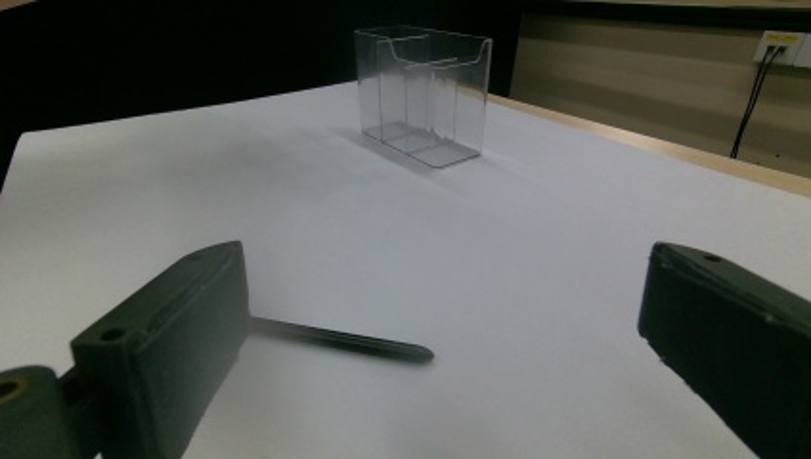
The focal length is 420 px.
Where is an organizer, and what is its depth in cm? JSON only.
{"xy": [425, 92], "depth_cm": 33.3}
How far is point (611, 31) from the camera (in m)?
1.301
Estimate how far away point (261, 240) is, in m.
0.271
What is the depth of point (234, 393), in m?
0.173
